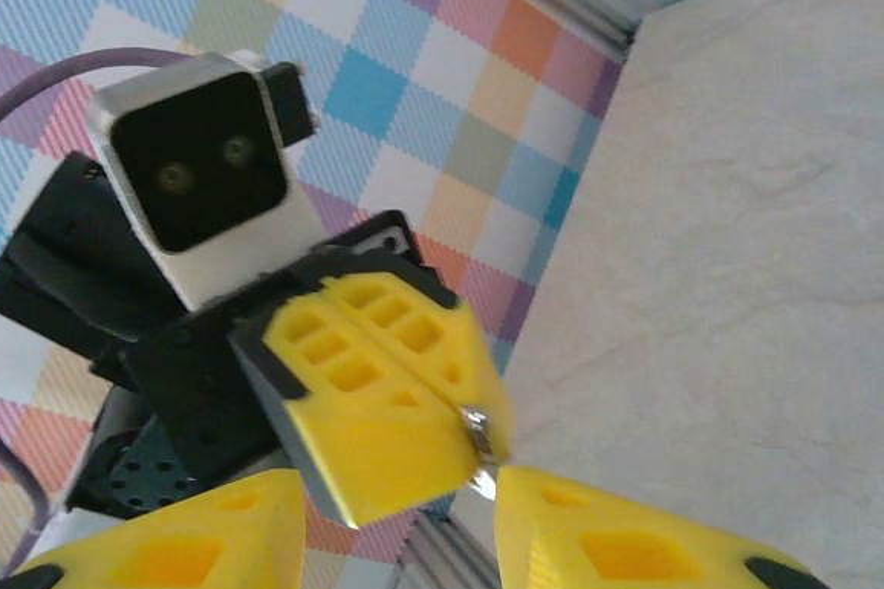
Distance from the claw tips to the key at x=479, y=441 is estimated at 3.2 centimeters.
